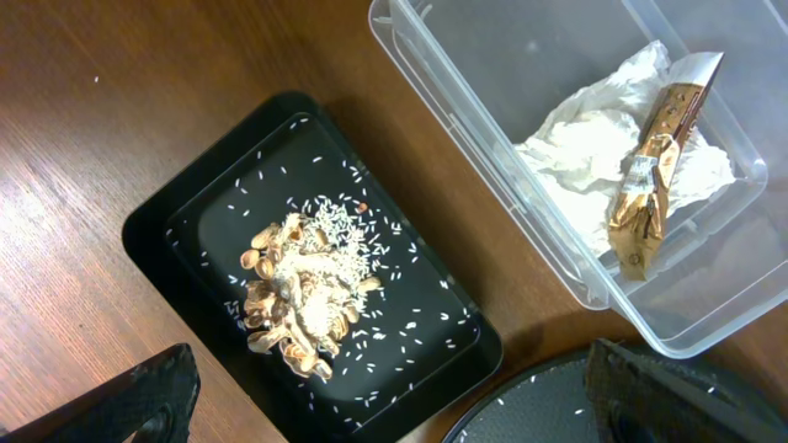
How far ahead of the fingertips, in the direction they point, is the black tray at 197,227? Roughly 23.1 centimeters.
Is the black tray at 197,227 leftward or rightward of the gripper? Left.
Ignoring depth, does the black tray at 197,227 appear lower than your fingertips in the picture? No.
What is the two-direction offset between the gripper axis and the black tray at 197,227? 16.7 centimeters left and 8.0 centimeters down.
